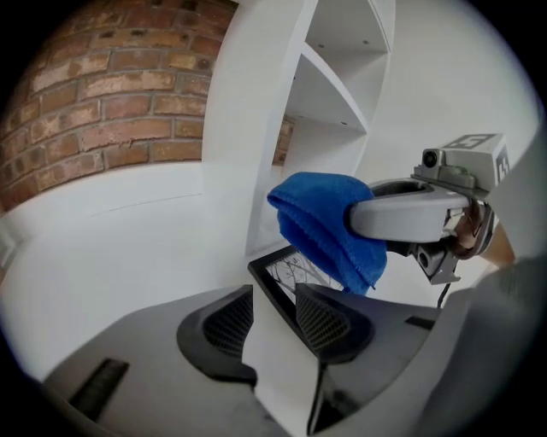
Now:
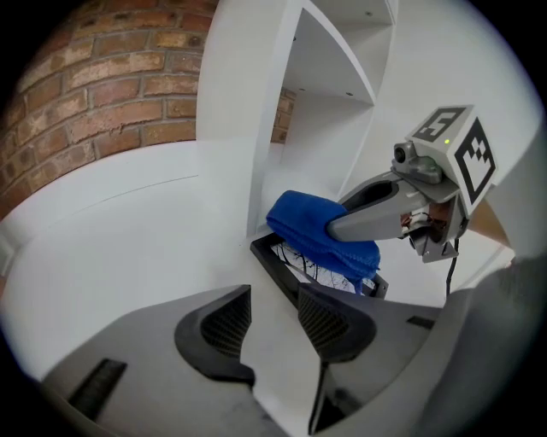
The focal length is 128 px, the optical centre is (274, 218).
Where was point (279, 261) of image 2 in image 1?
[272, 280]
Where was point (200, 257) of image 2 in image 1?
[203, 273]
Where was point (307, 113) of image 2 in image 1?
[305, 138]
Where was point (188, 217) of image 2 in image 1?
[192, 235]
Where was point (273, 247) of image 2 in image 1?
[267, 268]
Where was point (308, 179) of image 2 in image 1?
hidden
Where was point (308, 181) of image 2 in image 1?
hidden
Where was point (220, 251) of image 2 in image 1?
[221, 269]
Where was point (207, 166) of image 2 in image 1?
[211, 188]
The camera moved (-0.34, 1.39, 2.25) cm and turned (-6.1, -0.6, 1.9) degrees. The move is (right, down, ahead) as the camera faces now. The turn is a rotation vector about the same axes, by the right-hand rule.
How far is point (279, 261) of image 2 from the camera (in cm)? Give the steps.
In image 1: (272, 280)
Lens distortion: small
Without the rotation = (272, 280) rotated by (6.1, 0.6, -1.9) degrees = (275, 264)
Disparity in x = 275 - 279 = -4 px, too small to triangulate
Estimated depth ≈ 13.1 cm
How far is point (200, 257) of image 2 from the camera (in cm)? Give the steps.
In image 1: (203, 273)
Lens distortion: too large to triangulate
Estimated depth ≈ 12.7 cm
